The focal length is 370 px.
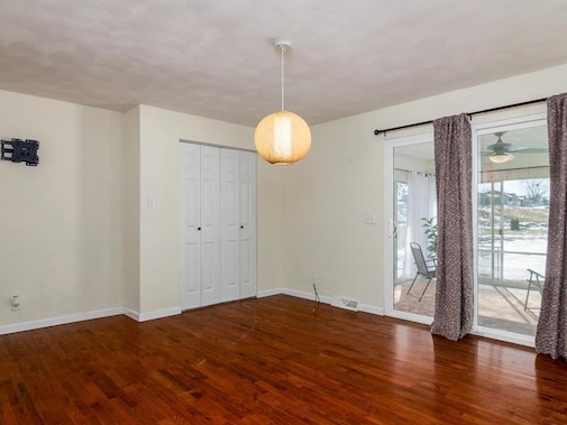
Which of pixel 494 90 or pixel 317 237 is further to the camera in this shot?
pixel 317 237

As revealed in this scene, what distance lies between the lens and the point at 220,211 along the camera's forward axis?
16.9ft

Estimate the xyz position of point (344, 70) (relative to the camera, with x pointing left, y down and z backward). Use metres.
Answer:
(-0.54, -1.28, -3.31)

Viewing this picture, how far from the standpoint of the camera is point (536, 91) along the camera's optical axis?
3433 mm

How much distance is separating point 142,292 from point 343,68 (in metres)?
3.28

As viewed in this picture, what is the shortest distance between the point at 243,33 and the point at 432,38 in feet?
4.61

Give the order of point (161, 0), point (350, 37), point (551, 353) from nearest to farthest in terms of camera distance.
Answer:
point (161, 0) → point (350, 37) → point (551, 353)

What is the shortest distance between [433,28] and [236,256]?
3.77m

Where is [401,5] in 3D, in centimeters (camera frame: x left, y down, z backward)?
(-73, -129, -230)

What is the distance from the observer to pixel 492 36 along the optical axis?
2.74 meters

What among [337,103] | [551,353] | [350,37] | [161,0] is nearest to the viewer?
[161,0]

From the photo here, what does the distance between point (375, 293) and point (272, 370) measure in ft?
7.02

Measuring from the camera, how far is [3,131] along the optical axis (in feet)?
12.3

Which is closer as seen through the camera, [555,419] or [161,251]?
[555,419]

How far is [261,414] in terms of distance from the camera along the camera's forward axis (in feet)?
7.47

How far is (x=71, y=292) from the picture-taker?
4193mm

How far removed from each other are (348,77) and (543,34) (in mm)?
1490

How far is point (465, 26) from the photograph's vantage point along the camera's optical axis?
2582 millimetres

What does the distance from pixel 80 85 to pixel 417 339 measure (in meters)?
4.22

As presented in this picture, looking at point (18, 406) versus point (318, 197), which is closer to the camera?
point (18, 406)

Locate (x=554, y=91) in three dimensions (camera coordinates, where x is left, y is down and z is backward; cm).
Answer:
(-240, -108, -333)

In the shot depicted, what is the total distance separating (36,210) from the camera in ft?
13.0

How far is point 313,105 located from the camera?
4387mm
